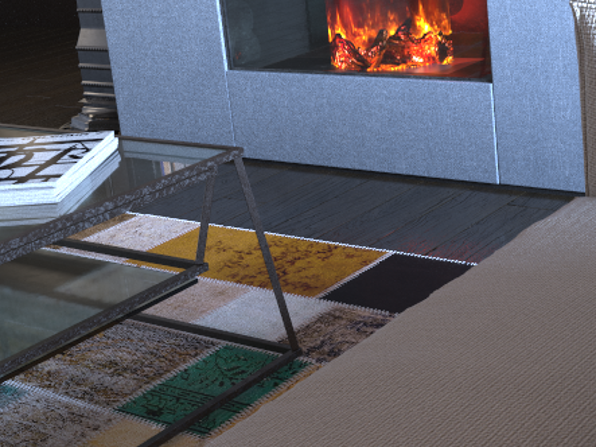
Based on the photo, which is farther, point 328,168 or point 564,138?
point 328,168

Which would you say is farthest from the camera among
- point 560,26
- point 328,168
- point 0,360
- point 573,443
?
point 328,168

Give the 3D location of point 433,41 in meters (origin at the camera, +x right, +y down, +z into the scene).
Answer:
(0.34, -0.46, 2.98)

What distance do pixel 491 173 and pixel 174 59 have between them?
1.09m

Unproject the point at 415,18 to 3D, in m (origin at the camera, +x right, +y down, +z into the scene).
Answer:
(0.30, -0.52, 3.00)

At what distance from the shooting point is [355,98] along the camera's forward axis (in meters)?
3.17

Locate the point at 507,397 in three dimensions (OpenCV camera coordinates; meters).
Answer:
(0.19, 0.16, 1.07)

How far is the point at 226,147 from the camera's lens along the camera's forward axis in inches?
79.3

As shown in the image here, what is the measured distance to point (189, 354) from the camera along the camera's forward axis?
222 centimetres

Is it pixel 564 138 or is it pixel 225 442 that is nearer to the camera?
pixel 225 442

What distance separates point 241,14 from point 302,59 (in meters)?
0.24

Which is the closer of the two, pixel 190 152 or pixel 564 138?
pixel 190 152

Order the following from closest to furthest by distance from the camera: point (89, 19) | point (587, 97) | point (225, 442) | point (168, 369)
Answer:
point (225, 442) < point (587, 97) < point (168, 369) < point (89, 19)

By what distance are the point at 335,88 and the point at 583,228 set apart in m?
1.73

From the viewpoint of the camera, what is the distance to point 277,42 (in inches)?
130

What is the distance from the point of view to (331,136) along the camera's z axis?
3.26m

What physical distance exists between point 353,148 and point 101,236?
72cm

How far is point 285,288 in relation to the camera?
2475mm

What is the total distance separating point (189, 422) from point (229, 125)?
169 centimetres

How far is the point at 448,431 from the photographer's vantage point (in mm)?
1032

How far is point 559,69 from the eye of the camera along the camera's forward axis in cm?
277

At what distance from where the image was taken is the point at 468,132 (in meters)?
2.98

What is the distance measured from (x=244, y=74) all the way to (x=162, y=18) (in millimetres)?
338
